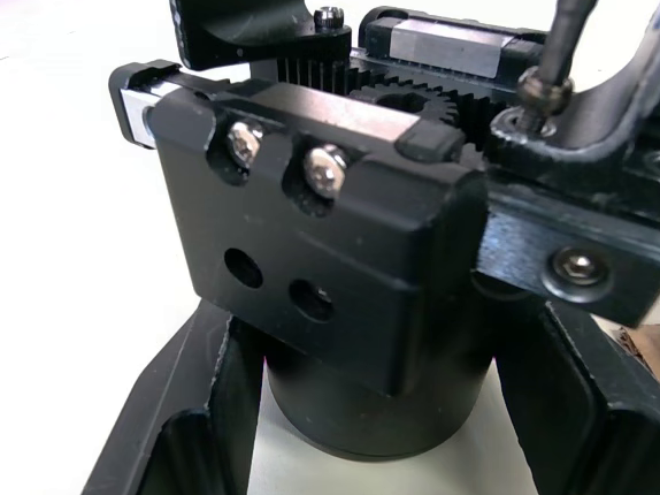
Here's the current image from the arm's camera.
**Question:** I'd like to know which is nearer the camera: pixel (480,414) or pixel (389,88).
**Answer:** pixel (389,88)

**Question:** Guess how far pixel (342,431) is from the lens. (Unit: metres)
**Answer:** 0.076

**Question:** How far off is pixel (431,411) from whoever took this picture? (Unit: metres)
**Answer:** 0.071

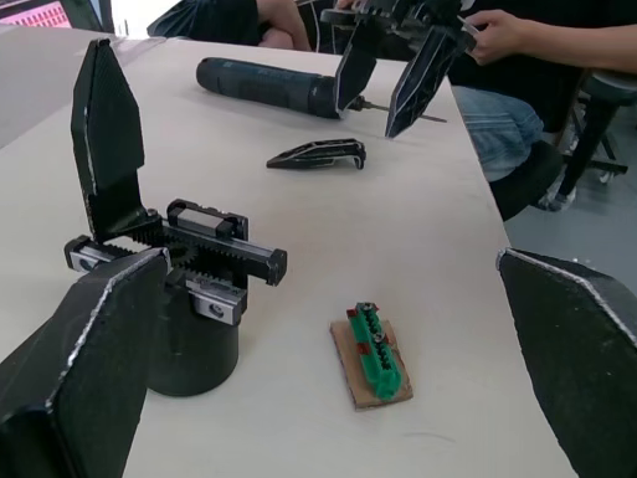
**Question:** I'd like to know which is nearer the camera: the electric screwdriver near (271,86) or pixel (350,329).
**Answer:** pixel (350,329)

**Question:** Guess how far pixel (81,266) is from the lens. (Unit: metres)
**Answer:** 0.191

**Question:** How far off is pixel (390,368) from whoever took this picture? (Unit: metres)
**Answer:** 0.215

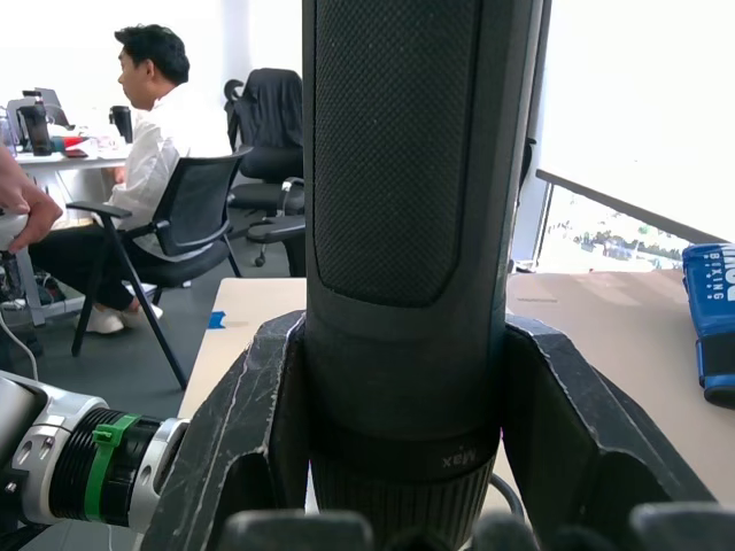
**Question:** I'd like to know which is nearer the camera: the seated person near (148,148) or pixel (554,331).
**Answer:** pixel (554,331)

**Question:** Guess how far pixel (449,243) is from the lens. (Unit: metres)
**Answer:** 0.063

**Question:** How far off is pixel (28,385) from whoever took this picture? (Unit: metres)
**Answer:** 0.251

